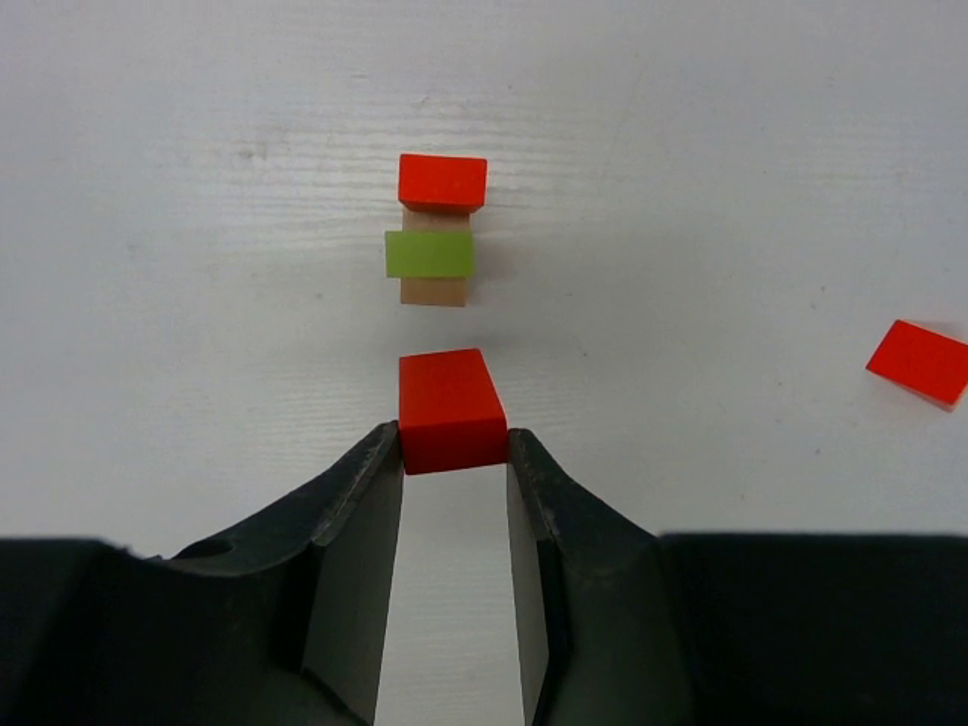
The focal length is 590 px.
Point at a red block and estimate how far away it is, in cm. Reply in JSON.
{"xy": [451, 409], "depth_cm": 14.1}
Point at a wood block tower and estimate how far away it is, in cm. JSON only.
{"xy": [436, 242], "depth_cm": 16.6}
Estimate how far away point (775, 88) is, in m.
0.230
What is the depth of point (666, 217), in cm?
24.0
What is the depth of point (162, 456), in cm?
25.4
